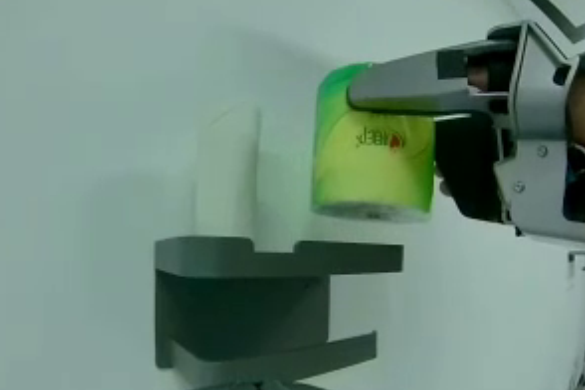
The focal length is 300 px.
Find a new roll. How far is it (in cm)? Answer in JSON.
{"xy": [373, 146], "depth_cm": 17.7}
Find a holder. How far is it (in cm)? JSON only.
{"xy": [263, 299], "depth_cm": 25.2}
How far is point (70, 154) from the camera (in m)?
0.187
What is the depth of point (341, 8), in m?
0.336
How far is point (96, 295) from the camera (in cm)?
19.0
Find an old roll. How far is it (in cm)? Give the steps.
Location: (227, 176)
Opposite edges: (196, 166), (256, 169)
Span in the image = √((256 - 196)² + (169 - 166)²) = 60 px
Actual span ≈ 3.7 cm
Distance = focal length × actual span / span in the image = 300 × 3.7 / 60 = 18.5 cm
